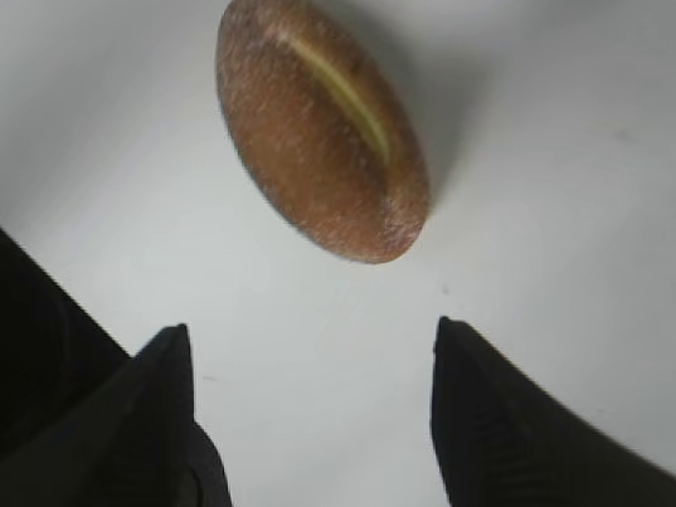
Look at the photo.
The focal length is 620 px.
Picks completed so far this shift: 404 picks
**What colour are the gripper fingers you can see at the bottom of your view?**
They are black.

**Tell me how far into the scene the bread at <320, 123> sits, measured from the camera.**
206 millimeters

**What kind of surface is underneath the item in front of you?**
A plain, whitish, smooth-looking surface

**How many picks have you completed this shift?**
404 picks

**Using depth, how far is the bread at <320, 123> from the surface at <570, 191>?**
127 millimeters

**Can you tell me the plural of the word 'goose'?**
Geese

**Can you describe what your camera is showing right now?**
I see a brown, oval item that looks like a bread roll, with a pale yellowish strip along one side. It rests on a plain, light surface, and dark gripper parts show along the lower edge. The picture is a bit blurry.

